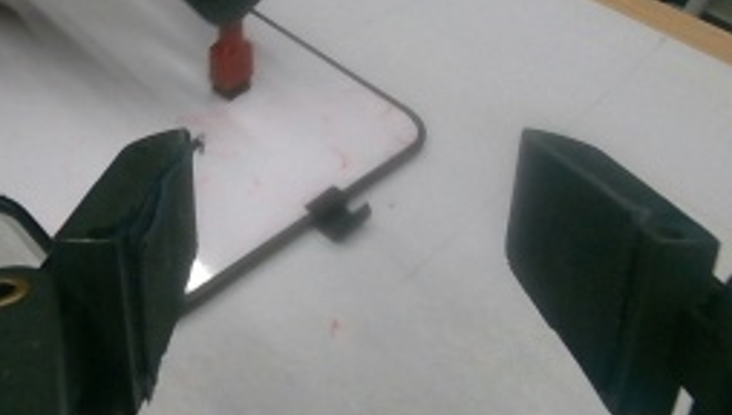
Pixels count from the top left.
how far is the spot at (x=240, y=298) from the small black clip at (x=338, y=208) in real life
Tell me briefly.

It comes to 0.05 m.

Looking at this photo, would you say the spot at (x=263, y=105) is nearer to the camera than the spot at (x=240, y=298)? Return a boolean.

false

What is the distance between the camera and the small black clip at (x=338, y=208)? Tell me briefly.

Around 0.23 m.

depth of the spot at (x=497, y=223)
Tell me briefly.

It's about 0.25 m away.

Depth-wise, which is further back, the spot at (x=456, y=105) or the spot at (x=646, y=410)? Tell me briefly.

The spot at (x=456, y=105), it's more distant.

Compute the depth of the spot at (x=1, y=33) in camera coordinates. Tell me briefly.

Roughly 0.27 m from the viewpoint.

